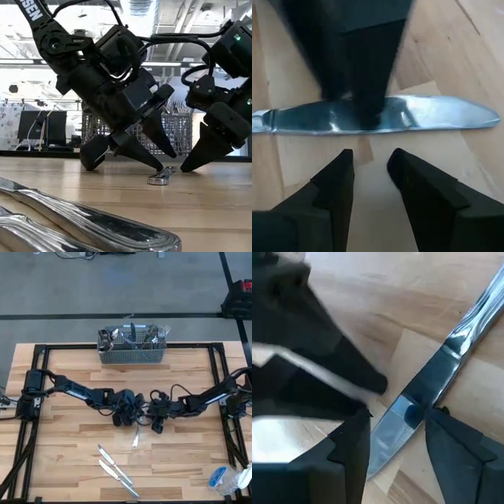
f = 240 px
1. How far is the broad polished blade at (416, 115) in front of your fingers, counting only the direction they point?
0.8 cm
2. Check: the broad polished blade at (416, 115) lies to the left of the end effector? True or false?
false
